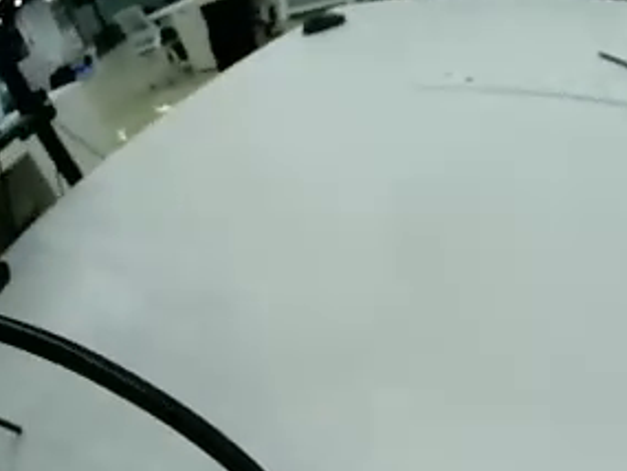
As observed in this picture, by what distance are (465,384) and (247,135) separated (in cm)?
43.3

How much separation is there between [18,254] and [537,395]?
611 mm

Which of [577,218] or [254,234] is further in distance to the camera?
[254,234]

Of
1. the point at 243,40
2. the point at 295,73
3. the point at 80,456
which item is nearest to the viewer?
the point at 80,456

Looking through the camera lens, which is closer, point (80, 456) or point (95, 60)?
point (80, 456)

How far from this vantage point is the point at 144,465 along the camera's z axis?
0.232 meters

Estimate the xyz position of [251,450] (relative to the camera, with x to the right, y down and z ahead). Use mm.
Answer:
(-32, 112, 224)

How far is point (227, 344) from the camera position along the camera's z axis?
0.293 m

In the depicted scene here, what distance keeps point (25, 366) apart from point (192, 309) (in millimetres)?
174

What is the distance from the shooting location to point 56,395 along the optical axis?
300 millimetres

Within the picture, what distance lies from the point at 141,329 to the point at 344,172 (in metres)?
0.223

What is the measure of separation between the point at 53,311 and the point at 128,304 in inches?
4.08

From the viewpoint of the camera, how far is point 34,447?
0.263 meters

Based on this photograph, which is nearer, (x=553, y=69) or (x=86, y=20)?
(x=553, y=69)

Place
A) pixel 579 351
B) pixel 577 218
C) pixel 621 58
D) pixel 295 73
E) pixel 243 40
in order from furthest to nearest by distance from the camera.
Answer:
1. pixel 243 40
2. pixel 295 73
3. pixel 621 58
4. pixel 577 218
5. pixel 579 351

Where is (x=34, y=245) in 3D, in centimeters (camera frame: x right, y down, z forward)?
(-36.9, 0.2, 53.9)

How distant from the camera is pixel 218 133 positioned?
0.613 metres

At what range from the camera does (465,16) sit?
789mm

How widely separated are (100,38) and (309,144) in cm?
573.9

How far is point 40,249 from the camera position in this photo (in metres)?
0.518

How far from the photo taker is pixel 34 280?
0.460 meters

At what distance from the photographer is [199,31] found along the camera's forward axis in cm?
389.2

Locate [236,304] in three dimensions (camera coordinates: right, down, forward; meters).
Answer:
(-0.054, 0.048, 0.321)
